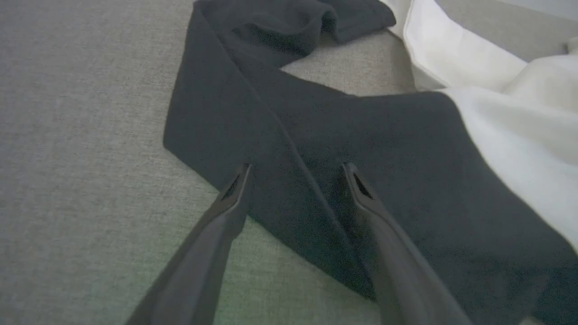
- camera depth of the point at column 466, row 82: 15.5 centimetres
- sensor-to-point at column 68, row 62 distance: 14.3 centimetres
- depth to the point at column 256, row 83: 14.3 centimetres
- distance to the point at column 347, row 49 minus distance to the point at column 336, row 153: 4.7 centimetres
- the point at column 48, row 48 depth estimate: 14.7 centimetres
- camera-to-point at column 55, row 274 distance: 9.5 centimetres
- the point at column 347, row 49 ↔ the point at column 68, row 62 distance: 19.6 centimetres
